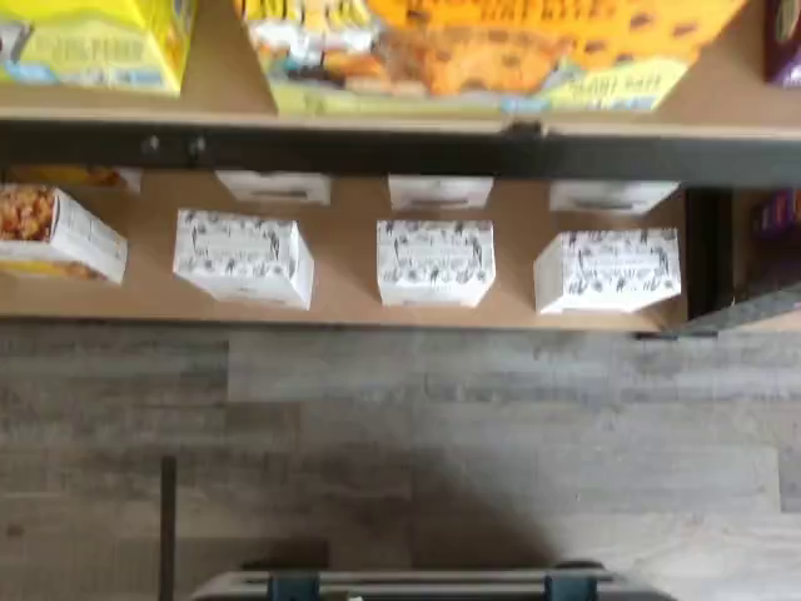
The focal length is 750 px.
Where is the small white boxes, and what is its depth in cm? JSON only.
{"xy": [434, 263], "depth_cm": 77.9}
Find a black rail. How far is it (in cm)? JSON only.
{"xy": [401, 150], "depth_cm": 33.8}
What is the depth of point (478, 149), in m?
0.33
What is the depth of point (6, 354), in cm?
102.4
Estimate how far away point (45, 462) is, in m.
1.00
